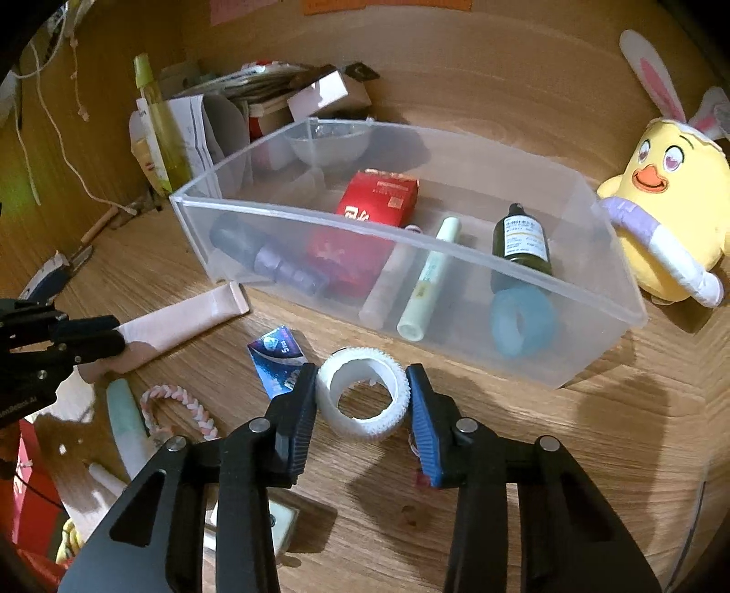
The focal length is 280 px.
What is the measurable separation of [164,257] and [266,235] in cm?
17.3

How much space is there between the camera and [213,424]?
0.391ft

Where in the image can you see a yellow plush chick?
(661, 220)

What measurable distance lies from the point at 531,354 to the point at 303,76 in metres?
0.315

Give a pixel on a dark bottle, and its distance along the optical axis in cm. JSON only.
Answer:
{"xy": [522, 238], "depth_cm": 15.0}

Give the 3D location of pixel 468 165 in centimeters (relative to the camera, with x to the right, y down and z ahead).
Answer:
(9.0, -11.5, 20.3)

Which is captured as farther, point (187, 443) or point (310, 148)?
point (310, 148)

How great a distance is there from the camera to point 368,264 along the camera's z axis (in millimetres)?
120

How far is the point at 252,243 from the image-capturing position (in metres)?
0.145

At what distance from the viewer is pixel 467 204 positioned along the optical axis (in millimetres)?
230

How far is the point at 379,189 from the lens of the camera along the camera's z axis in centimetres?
21.7

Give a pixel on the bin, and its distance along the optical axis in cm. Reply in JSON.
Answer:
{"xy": [410, 236], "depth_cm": 9.9}

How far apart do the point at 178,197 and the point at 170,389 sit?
0.376 ft

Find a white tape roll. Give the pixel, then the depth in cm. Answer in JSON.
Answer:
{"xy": [363, 397], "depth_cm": 13.9}

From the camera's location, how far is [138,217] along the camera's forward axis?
0.297 metres

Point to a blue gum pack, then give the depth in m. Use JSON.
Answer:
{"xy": [275, 361], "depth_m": 0.146}

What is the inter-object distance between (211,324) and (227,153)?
0.672 ft

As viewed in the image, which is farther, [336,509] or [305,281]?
[305,281]

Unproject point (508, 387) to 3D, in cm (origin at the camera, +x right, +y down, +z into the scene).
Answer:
(8.2, 4.6, 13.5)

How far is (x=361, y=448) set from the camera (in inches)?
4.77

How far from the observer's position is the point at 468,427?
2.82 inches

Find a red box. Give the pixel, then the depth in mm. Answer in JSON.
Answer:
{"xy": [378, 205], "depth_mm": 211}

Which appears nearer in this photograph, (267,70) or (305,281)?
(305,281)
